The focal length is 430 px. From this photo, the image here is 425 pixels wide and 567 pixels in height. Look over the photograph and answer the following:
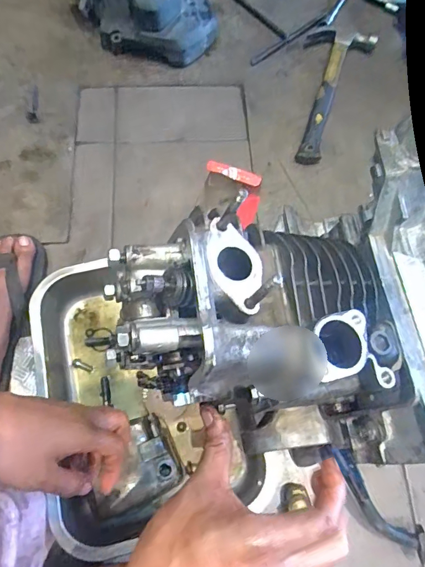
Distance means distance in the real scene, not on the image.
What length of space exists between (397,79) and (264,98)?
0.27 m

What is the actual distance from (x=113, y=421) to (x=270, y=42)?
0.77 meters

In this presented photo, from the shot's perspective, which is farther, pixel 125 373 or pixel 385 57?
pixel 385 57

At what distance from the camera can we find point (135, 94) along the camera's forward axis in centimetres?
78.9

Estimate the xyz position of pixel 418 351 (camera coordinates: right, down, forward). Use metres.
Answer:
(0.132, 0.044, 0.276)

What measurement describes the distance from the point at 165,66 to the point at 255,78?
17.1 cm

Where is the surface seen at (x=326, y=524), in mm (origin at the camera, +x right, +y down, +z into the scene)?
(69, 146, 261)

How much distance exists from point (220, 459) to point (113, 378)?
0.35m

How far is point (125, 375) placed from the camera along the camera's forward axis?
617 mm

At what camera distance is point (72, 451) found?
345mm

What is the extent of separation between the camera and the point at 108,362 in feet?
2.04

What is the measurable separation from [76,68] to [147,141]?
0.19m

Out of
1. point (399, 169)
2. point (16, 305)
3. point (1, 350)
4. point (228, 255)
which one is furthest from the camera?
point (16, 305)

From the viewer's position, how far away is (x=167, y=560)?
257 millimetres

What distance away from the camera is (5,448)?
319 mm

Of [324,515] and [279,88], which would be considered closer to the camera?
[324,515]

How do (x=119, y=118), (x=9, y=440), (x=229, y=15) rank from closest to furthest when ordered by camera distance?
1. (x=9, y=440)
2. (x=119, y=118)
3. (x=229, y=15)

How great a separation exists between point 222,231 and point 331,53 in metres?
0.73

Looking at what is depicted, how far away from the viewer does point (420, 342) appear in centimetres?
27.8

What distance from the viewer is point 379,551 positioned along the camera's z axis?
1.823 ft

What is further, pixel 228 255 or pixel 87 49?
pixel 87 49

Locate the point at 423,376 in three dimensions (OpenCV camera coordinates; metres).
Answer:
(0.133, 0.059, 0.271)

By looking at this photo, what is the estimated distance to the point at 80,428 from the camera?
352 millimetres
